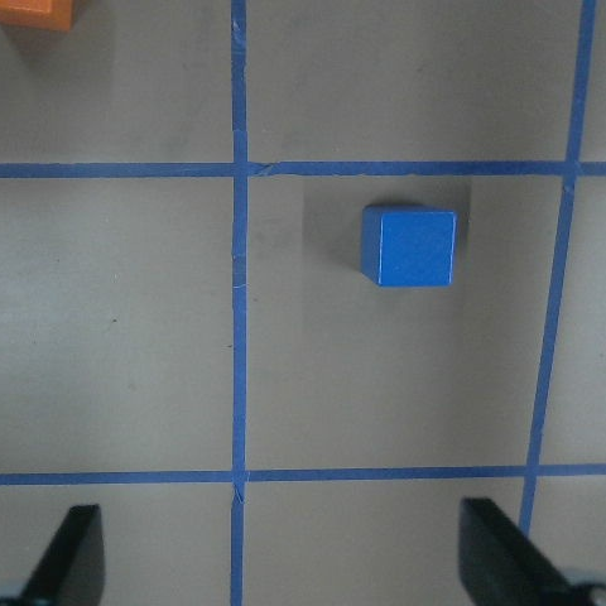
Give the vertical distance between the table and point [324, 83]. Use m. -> 0.000 m
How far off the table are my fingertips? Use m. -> 0.280 m
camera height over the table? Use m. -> 0.423 m
